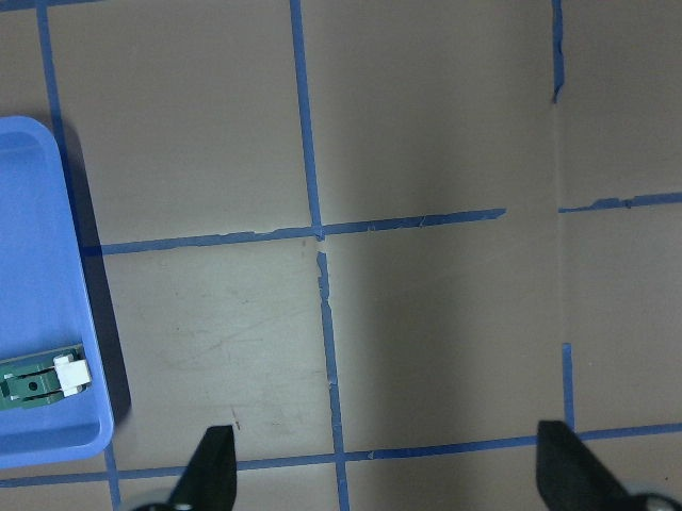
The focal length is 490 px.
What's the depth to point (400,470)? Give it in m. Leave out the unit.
0.517
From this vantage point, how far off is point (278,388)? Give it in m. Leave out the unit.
0.507
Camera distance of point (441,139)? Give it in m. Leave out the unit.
0.475
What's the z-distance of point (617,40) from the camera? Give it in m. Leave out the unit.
0.464
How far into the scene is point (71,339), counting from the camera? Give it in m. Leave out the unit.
0.496
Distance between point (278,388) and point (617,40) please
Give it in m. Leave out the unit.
0.471
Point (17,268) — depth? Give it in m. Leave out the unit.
0.490
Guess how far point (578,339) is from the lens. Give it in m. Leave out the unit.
0.499
